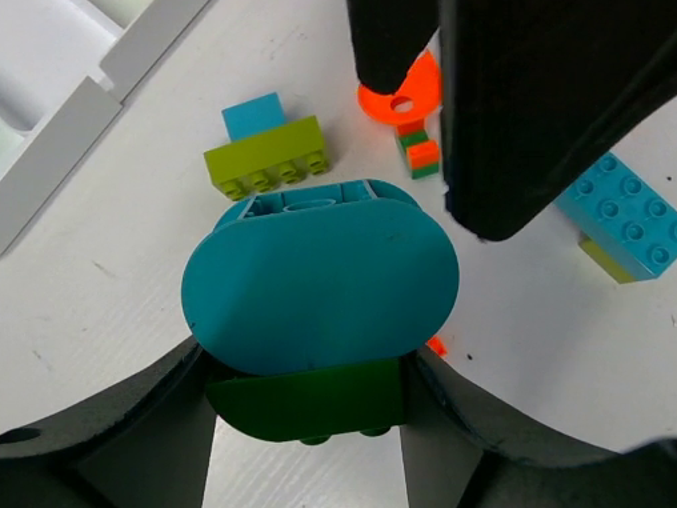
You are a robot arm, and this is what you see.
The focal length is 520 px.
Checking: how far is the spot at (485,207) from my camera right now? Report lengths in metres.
0.085

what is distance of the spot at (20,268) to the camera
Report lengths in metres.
0.310

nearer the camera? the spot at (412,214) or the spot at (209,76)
spot at (412,214)

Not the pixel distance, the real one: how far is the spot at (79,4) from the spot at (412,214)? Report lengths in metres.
0.309

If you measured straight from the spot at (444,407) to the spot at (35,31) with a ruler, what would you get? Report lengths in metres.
0.354

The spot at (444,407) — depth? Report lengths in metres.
0.090

